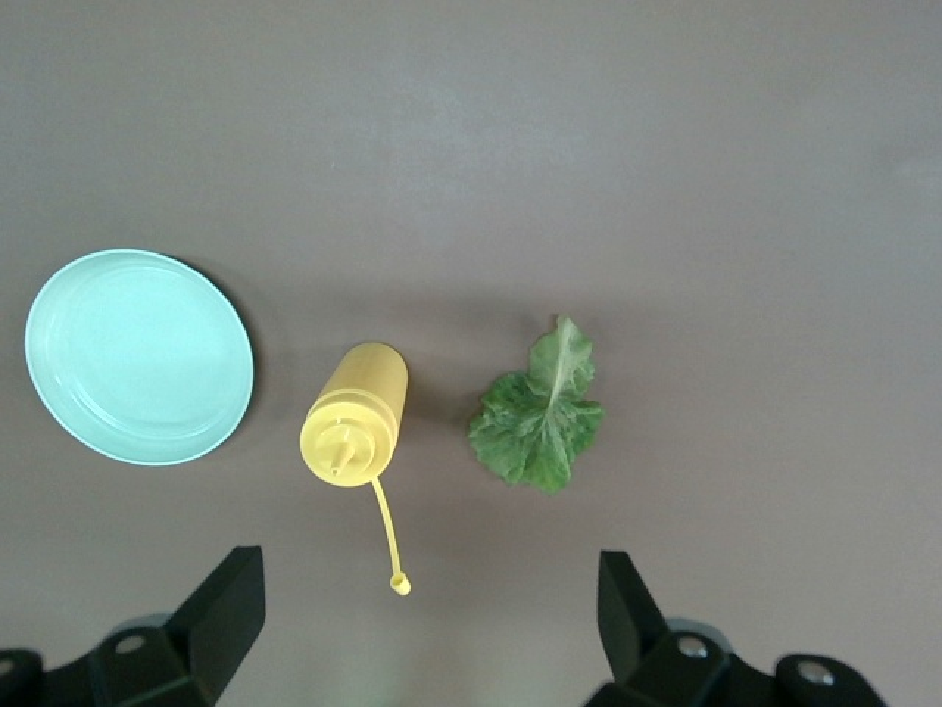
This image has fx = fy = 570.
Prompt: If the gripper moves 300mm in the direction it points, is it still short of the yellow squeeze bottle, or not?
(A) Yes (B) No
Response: B

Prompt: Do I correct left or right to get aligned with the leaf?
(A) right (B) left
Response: A

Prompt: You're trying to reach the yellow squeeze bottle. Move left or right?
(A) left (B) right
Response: A

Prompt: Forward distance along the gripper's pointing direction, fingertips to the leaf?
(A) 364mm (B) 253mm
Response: A

